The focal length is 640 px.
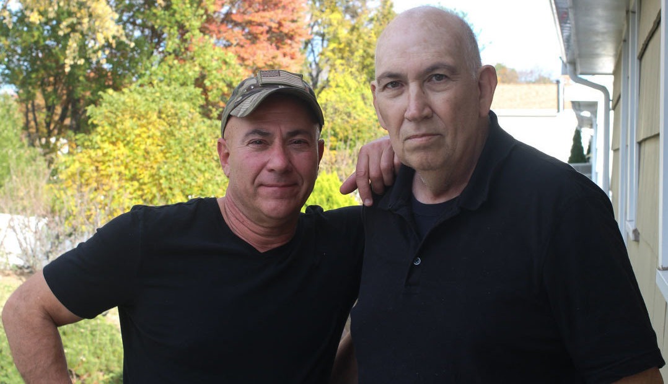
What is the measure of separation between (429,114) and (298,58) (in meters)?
19.1

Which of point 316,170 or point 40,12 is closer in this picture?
point 316,170

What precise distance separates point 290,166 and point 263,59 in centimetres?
1713

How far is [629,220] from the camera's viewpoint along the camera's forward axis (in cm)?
492

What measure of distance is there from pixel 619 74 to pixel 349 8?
1840 cm

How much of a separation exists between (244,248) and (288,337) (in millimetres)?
360

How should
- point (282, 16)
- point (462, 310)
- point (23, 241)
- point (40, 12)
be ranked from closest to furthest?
1. point (462, 310)
2. point (23, 241)
3. point (40, 12)
4. point (282, 16)

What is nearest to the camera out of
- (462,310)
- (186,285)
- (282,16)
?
(462,310)

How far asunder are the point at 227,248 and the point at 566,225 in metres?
1.23

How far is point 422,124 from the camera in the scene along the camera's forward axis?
5.82 ft

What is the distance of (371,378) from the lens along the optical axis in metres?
1.92

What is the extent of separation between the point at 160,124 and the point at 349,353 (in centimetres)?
892

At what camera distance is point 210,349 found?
7.30 feet

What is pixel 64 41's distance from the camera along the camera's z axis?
16.2m

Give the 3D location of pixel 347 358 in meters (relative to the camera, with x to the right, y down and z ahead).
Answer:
(0.05, 0.66, 2.53)

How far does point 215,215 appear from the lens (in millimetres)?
2430

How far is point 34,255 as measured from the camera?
843 cm

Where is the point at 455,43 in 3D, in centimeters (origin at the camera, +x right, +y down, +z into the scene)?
(33, -41, 176)

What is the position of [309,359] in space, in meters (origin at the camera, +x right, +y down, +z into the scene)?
(-0.09, 0.61, 2.32)

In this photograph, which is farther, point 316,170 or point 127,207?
point 127,207

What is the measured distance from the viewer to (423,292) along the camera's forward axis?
5.85ft

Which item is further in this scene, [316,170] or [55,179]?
[55,179]

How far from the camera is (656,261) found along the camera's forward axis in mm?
3168
